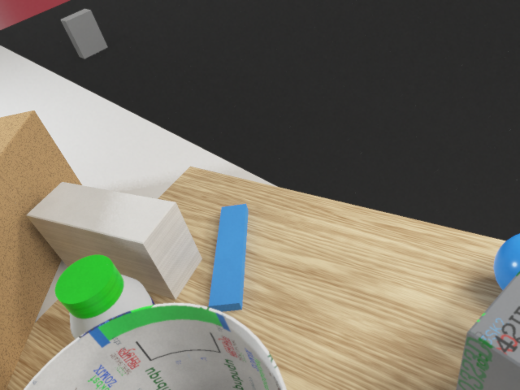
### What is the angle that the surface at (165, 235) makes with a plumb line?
around 0°

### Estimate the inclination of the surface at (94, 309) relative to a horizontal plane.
around 90°

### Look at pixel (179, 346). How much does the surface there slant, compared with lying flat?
around 88°

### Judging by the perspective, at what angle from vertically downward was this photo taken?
around 50°

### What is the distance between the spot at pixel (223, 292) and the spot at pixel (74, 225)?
around 11.2 cm

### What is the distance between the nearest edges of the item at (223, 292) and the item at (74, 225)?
around 1.3 cm

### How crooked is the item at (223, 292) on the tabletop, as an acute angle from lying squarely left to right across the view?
around 89°

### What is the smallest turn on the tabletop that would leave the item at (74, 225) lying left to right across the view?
around 25°

